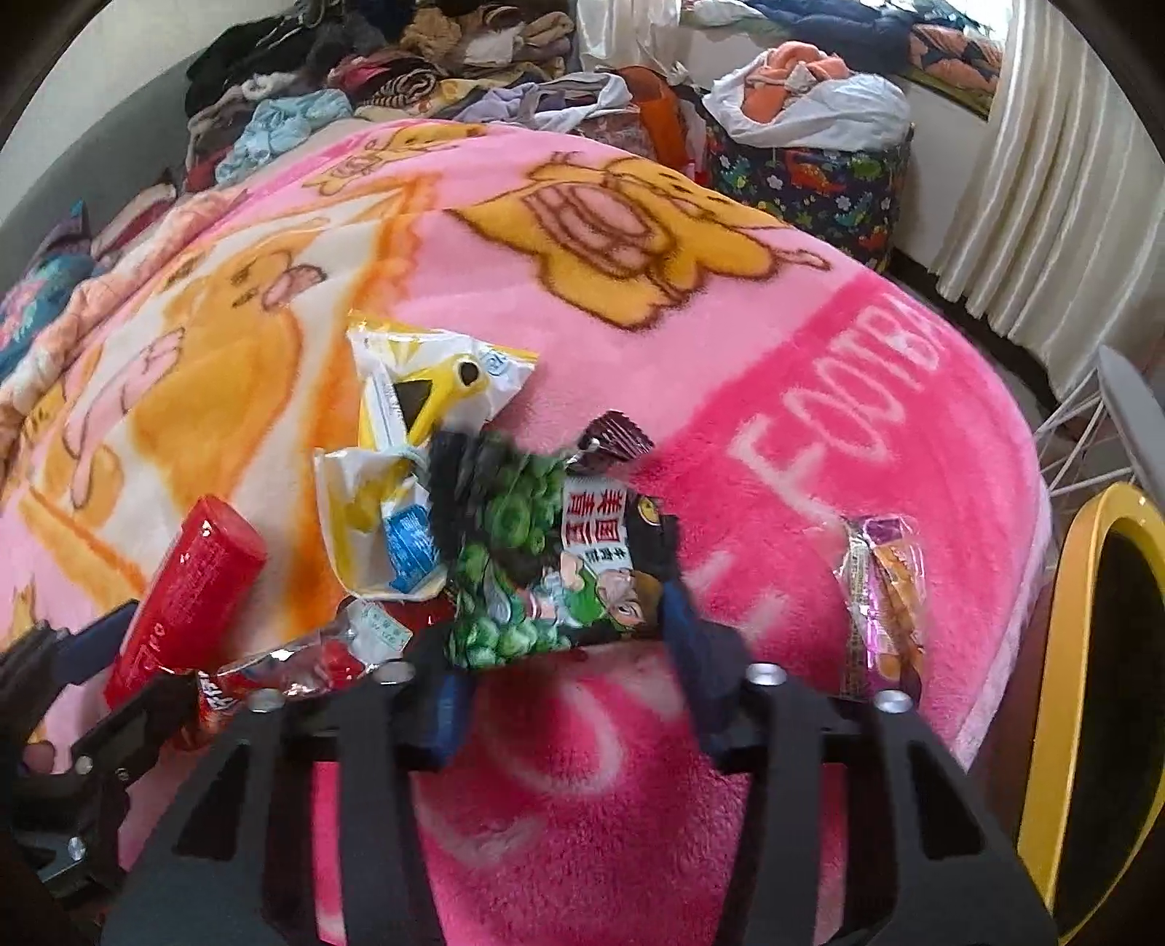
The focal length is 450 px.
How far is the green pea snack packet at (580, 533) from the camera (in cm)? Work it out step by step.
Real size ~ 6.2 cm
Endpoints: (439, 553), (677, 521)
Size in pixels = sqrt((677 - 439)**2 + (553 - 521)**2) = 240 px
Distance = focal length * real size / size in pixels = 450 * 6.2 / 240 = 11.6 cm
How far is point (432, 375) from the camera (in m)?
0.14
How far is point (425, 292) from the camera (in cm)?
19.9
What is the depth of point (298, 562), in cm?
12.6
